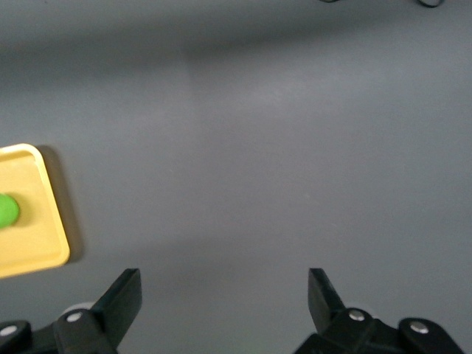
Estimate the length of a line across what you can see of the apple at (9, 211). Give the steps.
Physical size ~ 6.0 cm
Opposite edges: (9, 196), (9, 225)
Size in the image = 225 - 196 = 29 px
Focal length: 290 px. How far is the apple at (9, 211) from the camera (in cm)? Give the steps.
Depth = focal length * physical size / size in the image = 290 * 6.0 / 29 = 60.0 cm
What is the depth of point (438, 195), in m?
0.597
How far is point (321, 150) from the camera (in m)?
0.591
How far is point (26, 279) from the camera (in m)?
0.640
